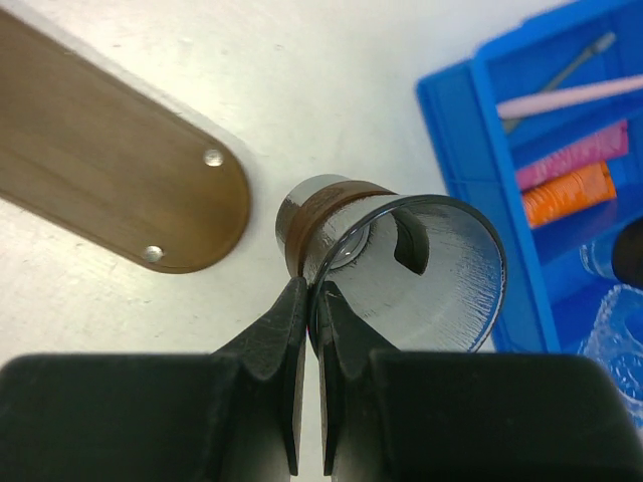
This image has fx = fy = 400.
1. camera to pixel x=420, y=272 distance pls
Approximately 19.2cm.
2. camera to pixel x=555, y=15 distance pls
Approximately 25.0cm.
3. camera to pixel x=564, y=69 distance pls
Approximately 34.8cm.
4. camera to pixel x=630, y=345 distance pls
Approximately 41.4cm.
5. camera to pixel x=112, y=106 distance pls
Approximately 24.6cm.
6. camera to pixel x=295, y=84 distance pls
Approximately 29.8cm.
